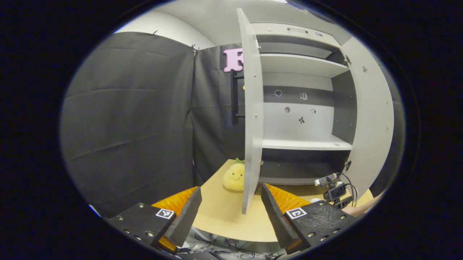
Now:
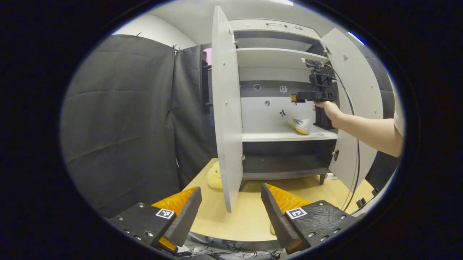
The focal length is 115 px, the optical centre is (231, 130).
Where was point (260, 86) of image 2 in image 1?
[281, 92]
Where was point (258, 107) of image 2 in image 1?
[278, 113]
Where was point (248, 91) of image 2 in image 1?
[269, 96]
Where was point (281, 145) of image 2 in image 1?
[297, 152]
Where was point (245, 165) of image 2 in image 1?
[262, 169]
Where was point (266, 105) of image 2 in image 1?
[286, 111]
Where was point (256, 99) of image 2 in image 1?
[276, 105]
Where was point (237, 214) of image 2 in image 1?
[249, 215]
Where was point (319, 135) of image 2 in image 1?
[335, 146]
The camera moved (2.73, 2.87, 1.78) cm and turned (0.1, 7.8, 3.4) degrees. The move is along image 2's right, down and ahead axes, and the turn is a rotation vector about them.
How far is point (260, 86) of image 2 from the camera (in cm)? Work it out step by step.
In image 1: (281, 92)
Lens distortion: too large to triangulate
Depth ≈ 71.1 cm
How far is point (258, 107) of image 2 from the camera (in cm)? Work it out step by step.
In image 1: (278, 113)
Lens distortion: small
Without the rotation = (278, 113) rotated by (-0.1, -7.8, -3.4) degrees = (260, 112)
Parallax in y = 112 − 107 = 5 px, too small to triangulate
Depth ≈ 72.9 cm
